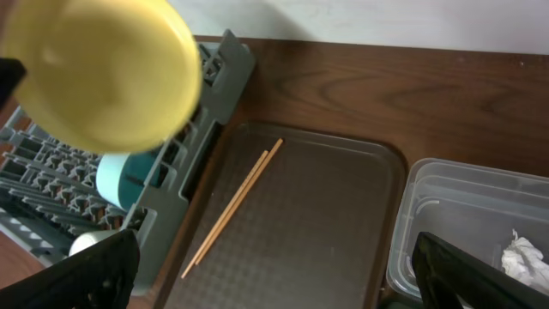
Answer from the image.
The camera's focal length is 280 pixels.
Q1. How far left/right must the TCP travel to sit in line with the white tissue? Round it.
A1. right: 26 centimetres

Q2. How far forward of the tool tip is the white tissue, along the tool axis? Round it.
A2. 14 centimetres

